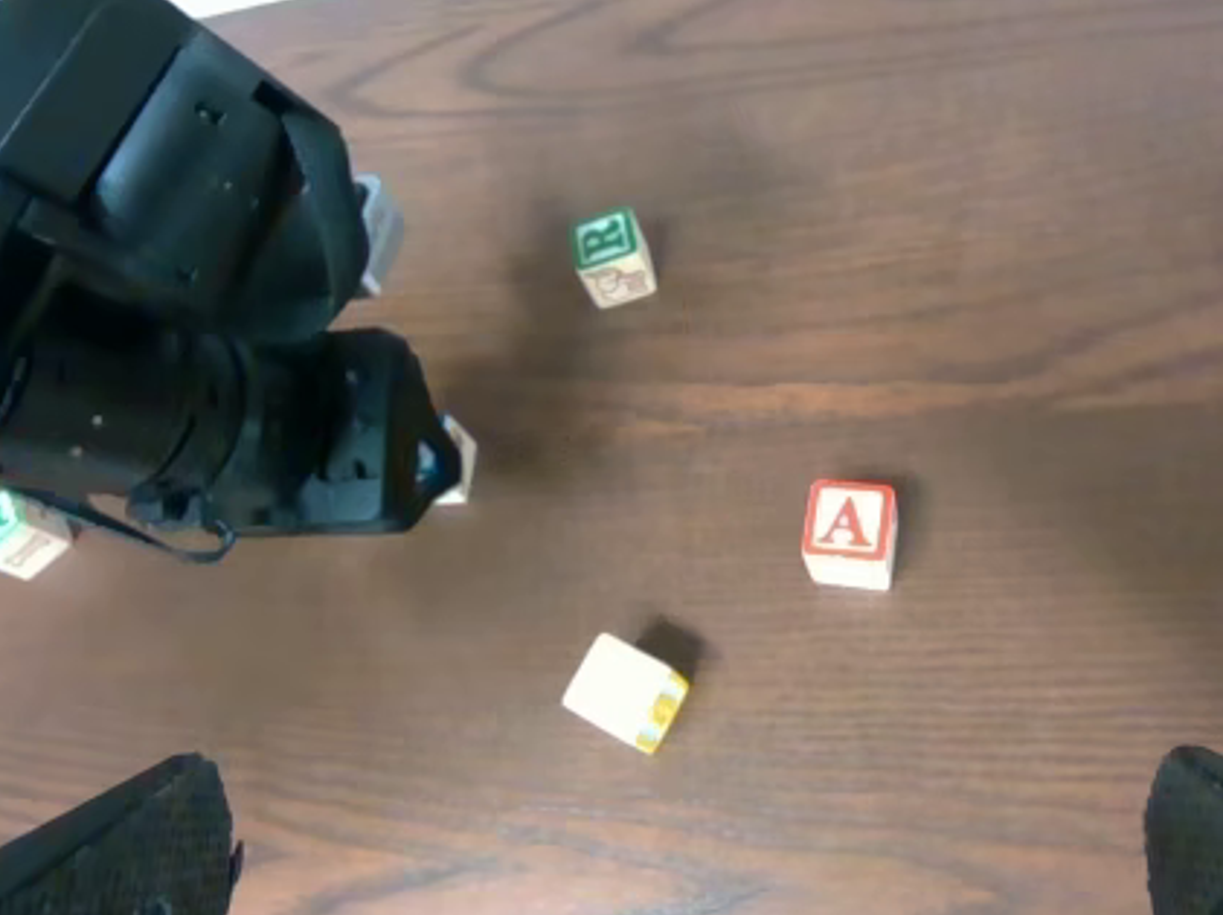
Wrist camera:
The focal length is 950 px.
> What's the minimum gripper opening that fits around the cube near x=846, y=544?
32 millimeters
